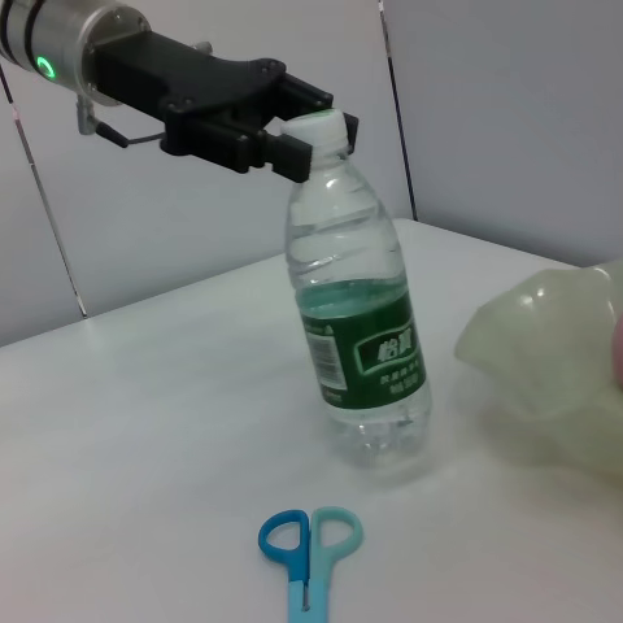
(1) Not the pixel distance, the real one: how far is the scissors at column 308, row 563 from the bottle at column 345, row 262? Reply in plain English.
Solution: roughly 149 mm
(2) Give the depth of the scissors relative to the camera. Reply in plain English.
Solution: Looks like 383 mm.
(3) What's the depth of the bottle in this frame? Reply in plain English.
Solution: I'd estimate 392 mm.
(4) What would you say the width of the bottle is? Reply in plain English.
Solution: It's about 57 mm across.
